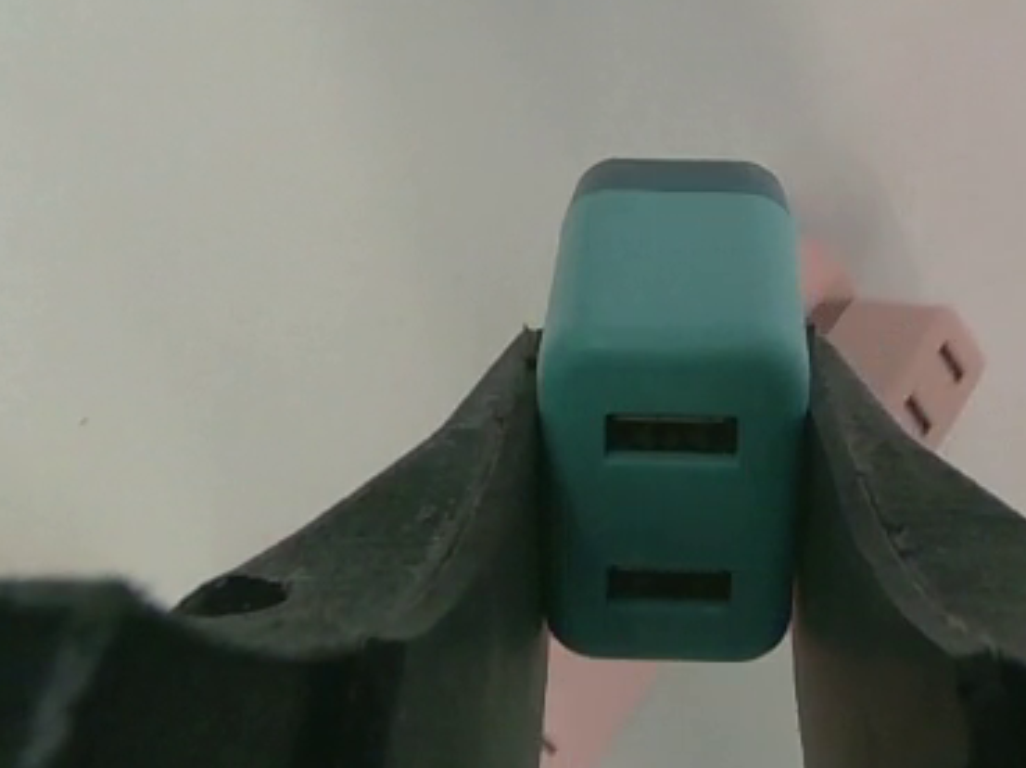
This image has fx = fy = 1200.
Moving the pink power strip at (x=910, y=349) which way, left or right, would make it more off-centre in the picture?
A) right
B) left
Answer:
A
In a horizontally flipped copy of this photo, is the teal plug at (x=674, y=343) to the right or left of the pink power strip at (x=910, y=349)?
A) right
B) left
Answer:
A
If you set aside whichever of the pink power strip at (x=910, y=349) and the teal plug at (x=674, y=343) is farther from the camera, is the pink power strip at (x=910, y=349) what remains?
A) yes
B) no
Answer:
B
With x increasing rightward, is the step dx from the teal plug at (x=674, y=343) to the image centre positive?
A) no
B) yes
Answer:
A
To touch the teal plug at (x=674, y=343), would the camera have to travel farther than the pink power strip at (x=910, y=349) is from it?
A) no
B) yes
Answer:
A
